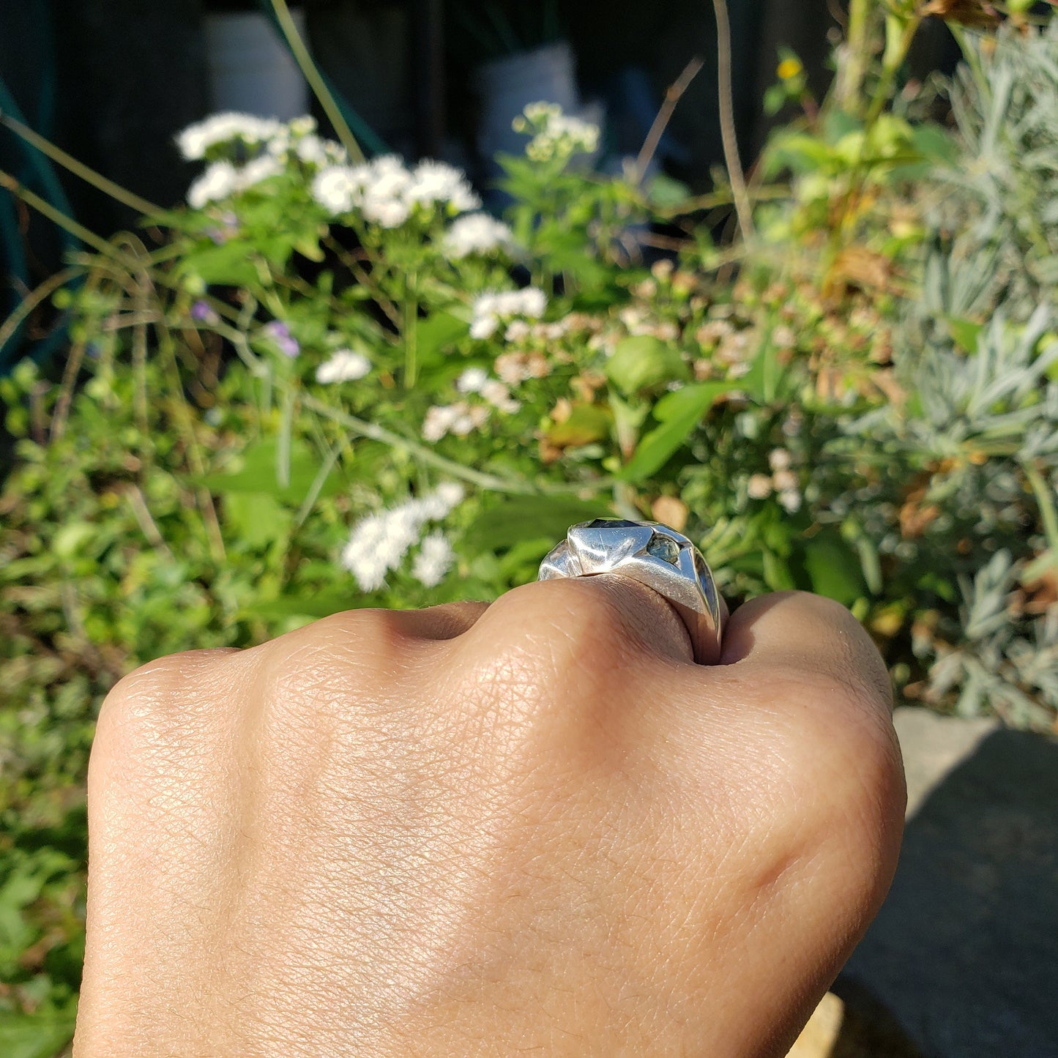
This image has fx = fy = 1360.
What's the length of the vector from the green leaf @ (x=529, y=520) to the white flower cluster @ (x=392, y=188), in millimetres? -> approx. 174 millimetres
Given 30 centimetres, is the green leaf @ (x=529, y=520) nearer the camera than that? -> no
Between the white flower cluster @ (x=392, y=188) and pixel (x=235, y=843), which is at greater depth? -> the white flower cluster @ (x=392, y=188)
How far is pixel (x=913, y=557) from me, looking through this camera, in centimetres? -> approx. 49.0 centimetres
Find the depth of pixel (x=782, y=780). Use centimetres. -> approx. 24.2 centimetres
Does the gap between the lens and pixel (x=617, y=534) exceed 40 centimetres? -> no
